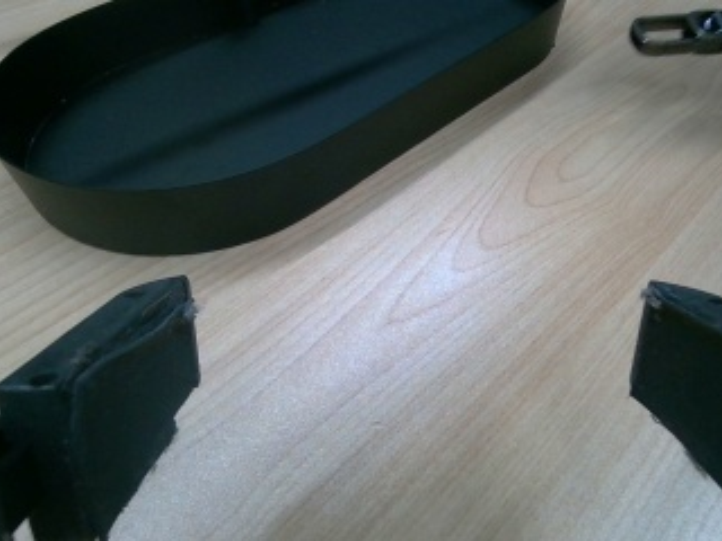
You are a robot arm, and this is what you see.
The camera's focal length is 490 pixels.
**Depth reading at the tray at x=231, y=215? Report lengths in m. No need to be exact.**
0.17 metres

**From the camera, how far is the spot at x=682, y=34? Report lengths in m. No need to be exact.**
0.20 metres

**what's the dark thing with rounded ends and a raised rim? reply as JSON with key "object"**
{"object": "tray"}

**What's the depth to the point at x=66, y=393? Report lengths in m. No need to be exact.**
0.06 metres

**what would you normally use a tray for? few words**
holding or carrying small items

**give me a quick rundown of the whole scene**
Wrist view of a light wood-grain surface with two dark gripper fingers coming in from the left and right edges. A black tray with rounded ends sits at the upper left, partly cut off by the frame. At the upper right edge there's part of a small dark, shiny object with a loop-shaped end, and the area between the fingers is empty.

